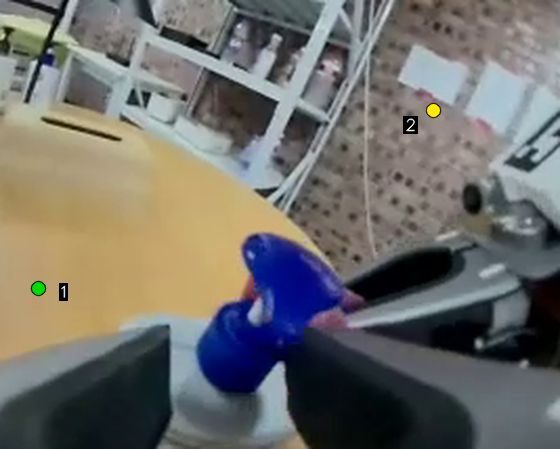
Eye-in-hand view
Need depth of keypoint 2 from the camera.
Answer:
Around 1.39 m.
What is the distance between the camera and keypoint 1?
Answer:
Keypoint 1 sits about 0.24 m away.
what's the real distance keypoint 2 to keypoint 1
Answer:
Somewhere around 1.60 m.
